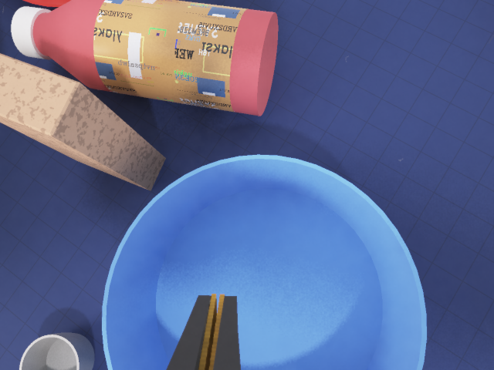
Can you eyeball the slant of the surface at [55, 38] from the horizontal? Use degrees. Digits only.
40
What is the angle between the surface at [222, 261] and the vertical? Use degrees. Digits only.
90
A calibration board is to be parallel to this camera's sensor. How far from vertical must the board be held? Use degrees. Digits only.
76
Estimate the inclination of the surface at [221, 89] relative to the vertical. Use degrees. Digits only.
30
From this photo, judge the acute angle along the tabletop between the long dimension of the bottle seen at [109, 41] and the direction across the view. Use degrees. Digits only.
12
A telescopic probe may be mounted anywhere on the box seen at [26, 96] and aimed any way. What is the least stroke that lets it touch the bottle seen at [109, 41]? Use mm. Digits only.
20
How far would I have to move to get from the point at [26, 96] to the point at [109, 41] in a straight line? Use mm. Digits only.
75
